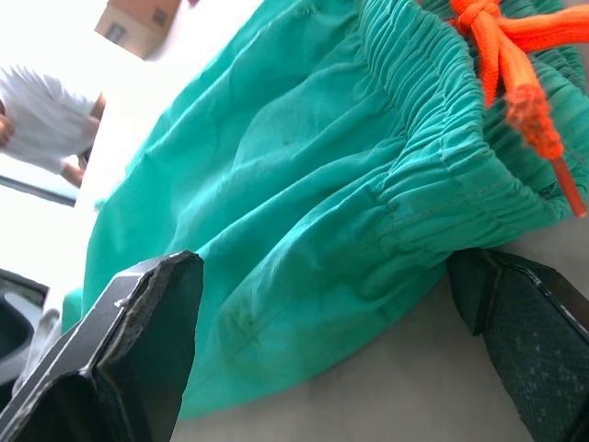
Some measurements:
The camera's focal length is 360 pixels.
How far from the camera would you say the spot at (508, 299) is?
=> About 0.073 meters
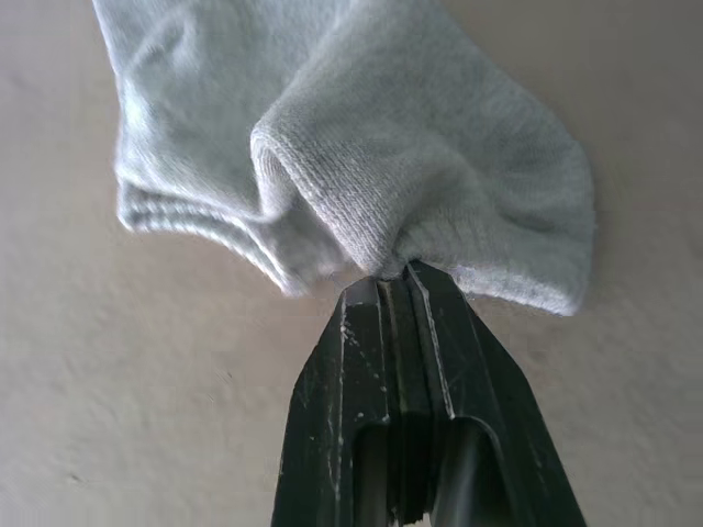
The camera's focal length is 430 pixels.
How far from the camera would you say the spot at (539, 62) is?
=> About 0.138 meters
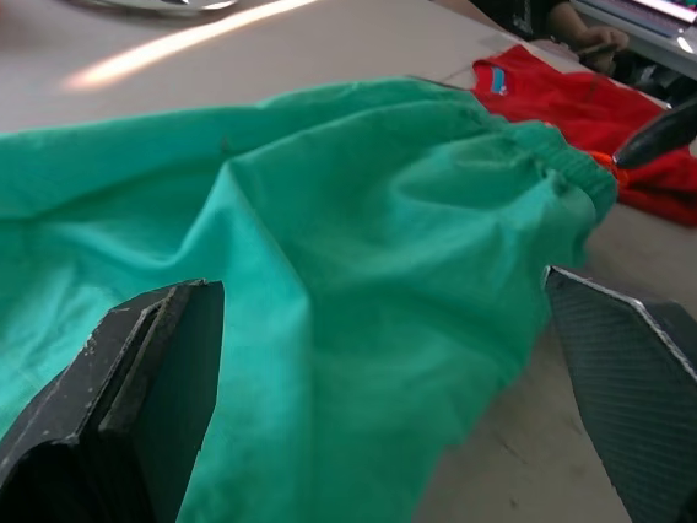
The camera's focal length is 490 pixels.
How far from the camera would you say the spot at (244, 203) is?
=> About 0.161 meters
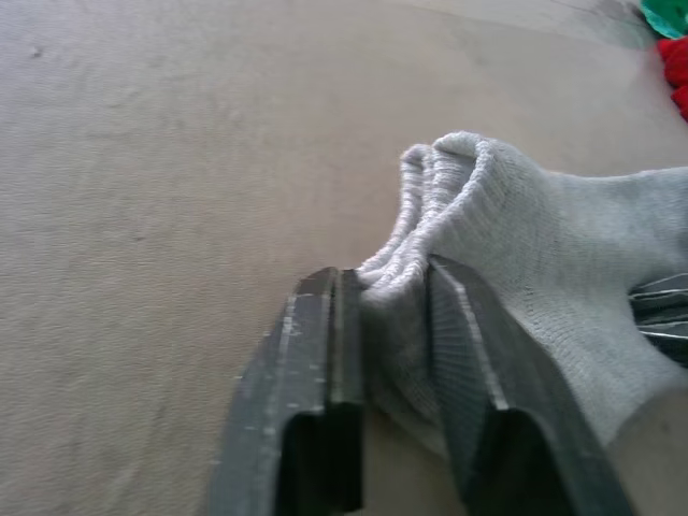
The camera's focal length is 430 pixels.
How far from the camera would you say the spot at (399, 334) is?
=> About 0.087 meters
